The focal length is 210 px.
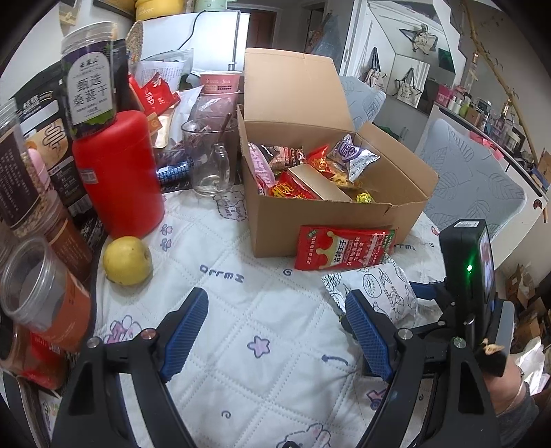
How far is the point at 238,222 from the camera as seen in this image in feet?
0.902

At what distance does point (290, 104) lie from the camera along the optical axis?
36.0 centimetres

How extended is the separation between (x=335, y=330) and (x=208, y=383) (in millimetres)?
133

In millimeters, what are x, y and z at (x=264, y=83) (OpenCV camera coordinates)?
(-21, -308, 354)

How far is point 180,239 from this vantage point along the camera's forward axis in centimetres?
24.4

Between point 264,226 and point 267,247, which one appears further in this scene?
point 267,247

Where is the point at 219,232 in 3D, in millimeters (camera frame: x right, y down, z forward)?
(-70, -1, 260)

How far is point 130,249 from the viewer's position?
0.177 metres

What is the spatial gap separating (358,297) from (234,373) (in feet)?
0.429

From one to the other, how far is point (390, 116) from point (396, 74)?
1.753 feet

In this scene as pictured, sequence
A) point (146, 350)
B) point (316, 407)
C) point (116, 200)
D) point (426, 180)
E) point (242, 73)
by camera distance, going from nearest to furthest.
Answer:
point (146, 350), point (316, 407), point (116, 200), point (426, 180), point (242, 73)

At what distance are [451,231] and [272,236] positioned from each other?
0.547 ft

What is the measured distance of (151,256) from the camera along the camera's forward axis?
22.5cm

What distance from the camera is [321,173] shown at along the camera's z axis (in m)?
0.326

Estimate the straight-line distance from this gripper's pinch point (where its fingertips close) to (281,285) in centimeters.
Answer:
9.6

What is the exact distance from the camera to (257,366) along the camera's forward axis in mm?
162

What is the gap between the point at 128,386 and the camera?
0.378ft

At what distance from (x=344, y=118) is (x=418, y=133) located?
1.900 meters

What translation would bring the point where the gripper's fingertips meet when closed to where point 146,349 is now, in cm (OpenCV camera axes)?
(-4.9, 1.0, -6.9)

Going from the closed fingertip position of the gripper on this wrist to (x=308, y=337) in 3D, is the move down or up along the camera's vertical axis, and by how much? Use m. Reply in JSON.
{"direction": "down", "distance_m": 0.066}

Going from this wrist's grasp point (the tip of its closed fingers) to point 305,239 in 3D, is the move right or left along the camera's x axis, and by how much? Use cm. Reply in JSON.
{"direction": "right", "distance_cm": 3.3}

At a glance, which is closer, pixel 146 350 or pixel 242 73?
pixel 146 350

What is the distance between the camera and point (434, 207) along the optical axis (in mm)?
557

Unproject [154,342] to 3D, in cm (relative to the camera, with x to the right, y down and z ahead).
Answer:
(-4.8, 4.3, 6.6)

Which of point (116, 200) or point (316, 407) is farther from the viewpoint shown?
point (116, 200)

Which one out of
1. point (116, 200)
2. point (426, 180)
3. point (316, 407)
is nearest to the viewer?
point (316, 407)

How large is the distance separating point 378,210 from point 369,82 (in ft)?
6.693
